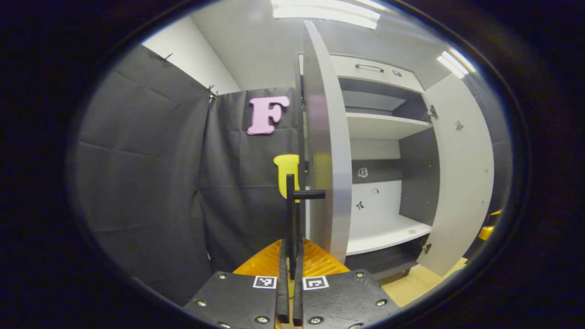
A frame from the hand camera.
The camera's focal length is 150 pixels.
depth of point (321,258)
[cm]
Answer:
I'd say 8.8 centimeters.
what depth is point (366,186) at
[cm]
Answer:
29.1 centimeters or so.
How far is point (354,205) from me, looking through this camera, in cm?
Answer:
It's 28.9 centimeters away.
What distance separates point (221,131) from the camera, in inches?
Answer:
18.7 inches or so.
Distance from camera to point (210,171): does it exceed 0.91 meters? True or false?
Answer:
false
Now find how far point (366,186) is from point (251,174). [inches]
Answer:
Somewhere around 13.8 inches.
